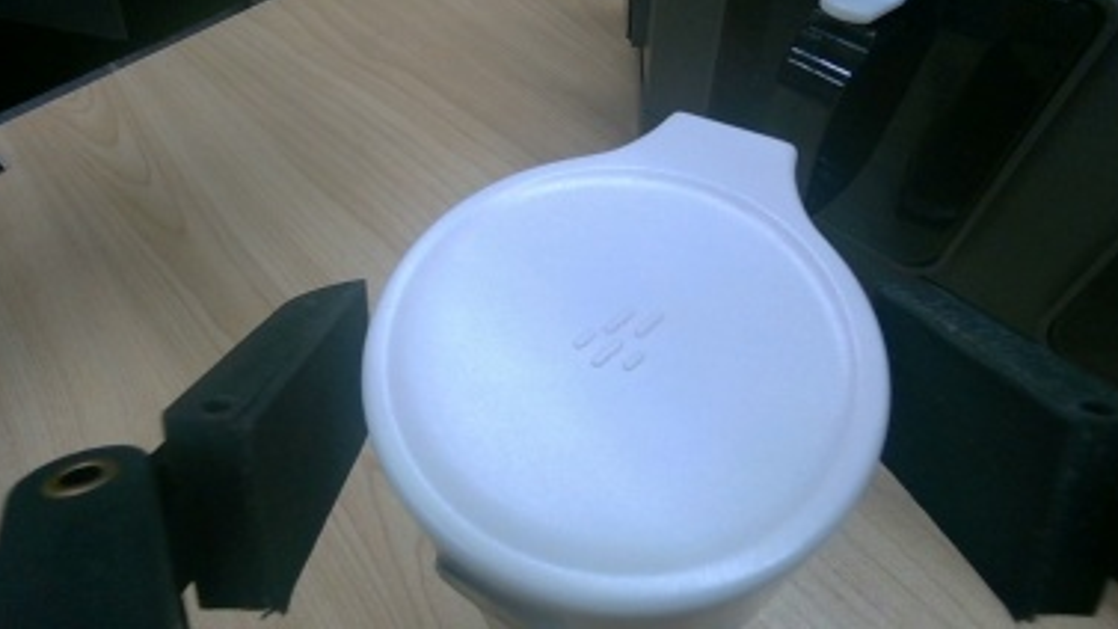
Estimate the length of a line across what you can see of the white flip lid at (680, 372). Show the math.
Physical size ≈ 6.2 cm
Edges: (409, 506), (859, 285)
Apparent size = √((859 − 409)² + (506 − 285)²) = 501 px
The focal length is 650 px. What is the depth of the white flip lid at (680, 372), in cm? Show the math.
Depth = focal length × physical size ÷ apparent size = 650 × 6.2 ÷ 501 = 8.0 cm
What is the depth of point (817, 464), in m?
0.07
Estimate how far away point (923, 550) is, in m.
0.20
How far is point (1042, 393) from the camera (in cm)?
6.9
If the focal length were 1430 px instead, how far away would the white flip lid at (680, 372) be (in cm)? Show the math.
Depth = focal length × physical size ÷ apparent size = 1430 × 6.2 ÷ 501 = 17.7 cm
